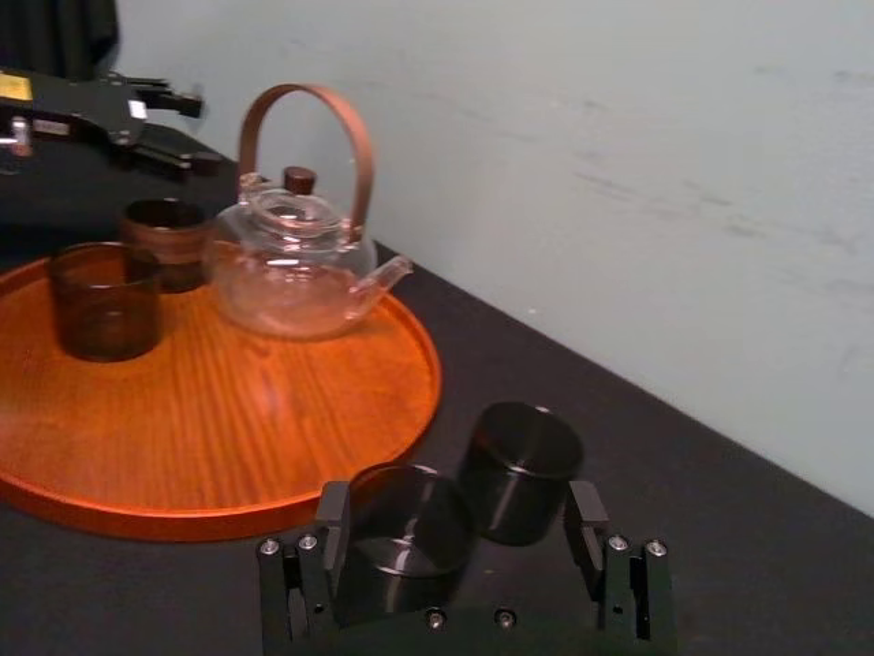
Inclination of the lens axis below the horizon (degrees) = 29°
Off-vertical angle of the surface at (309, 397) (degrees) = 90°
